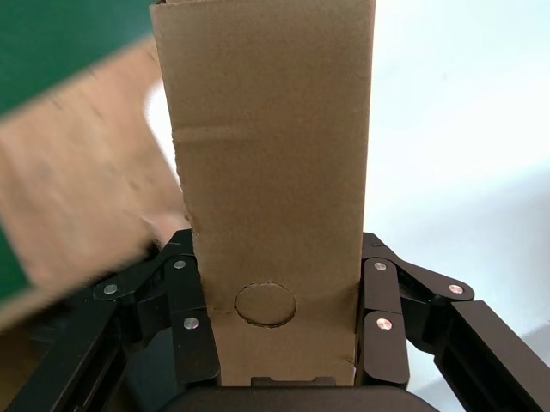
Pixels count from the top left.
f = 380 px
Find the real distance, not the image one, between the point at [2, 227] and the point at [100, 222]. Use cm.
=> about 14.3 centimetres
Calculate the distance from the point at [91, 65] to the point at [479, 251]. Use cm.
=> about 60.3 centimetres
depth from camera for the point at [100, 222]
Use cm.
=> about 50.7 centimetres
